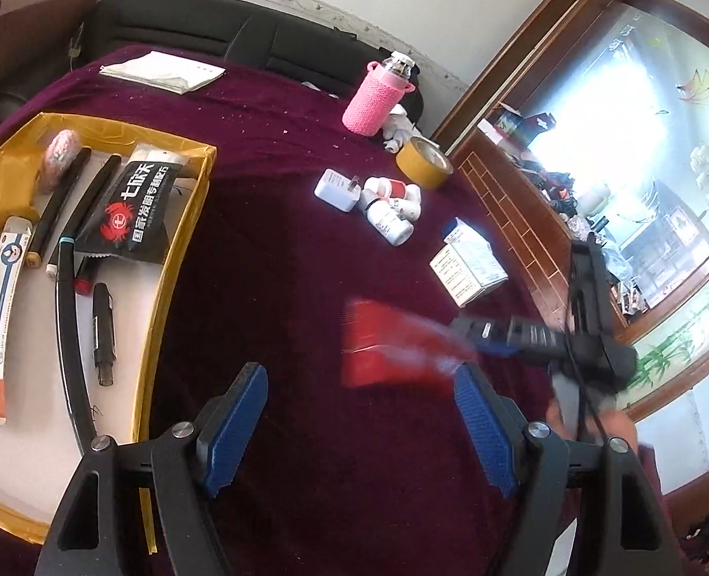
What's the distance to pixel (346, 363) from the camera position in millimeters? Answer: 233
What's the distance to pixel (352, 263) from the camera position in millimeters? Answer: 308
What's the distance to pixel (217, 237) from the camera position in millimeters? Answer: 239
